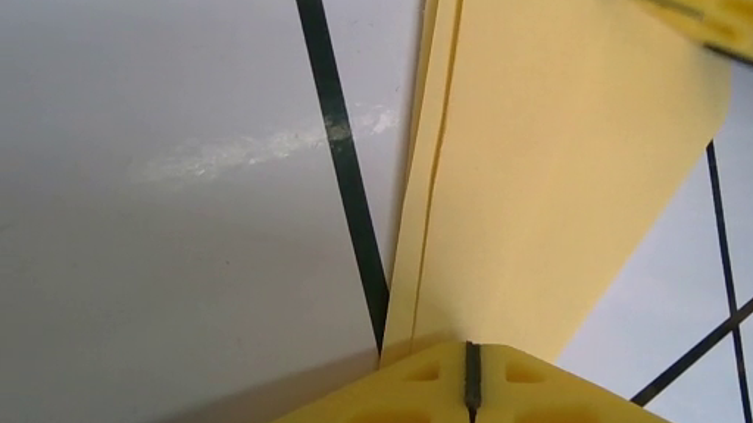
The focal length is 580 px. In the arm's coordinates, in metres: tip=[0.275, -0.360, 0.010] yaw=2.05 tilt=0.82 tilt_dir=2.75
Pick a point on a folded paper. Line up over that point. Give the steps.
Folded paper: at (569, 102)
Going straight down, the gripper lands at: (455, 368)
Gap right in the picture ≈ 0.028 m
Gap up in the picture ≈ 0.047 m
Picture right, in the arm's axes = (cos(yaw), sin(yaw)) = (cos(2.05), sin(2.05)) = (-0.461, 0.887)
Picture up, in the arm's axes = (-sin(yaw), cos(yaw)) = (-0.887, -0.461)
Move = gap right · picture right + gap up · picture up = 0.028 · (-0.461, 0.887) + 0.047 · (-0.887, -0.461) = (-0.055, 0.003) m
Goal = tip + move = (0.275, -0.360) + (-0.055, 0.003) = (0.220, -0.357) m
Distance to move = √((-0.055)² + 0.003²) = 0.055 m
Already lined up (within 0.02 m)? 0.055 ≥ 0.02, so no
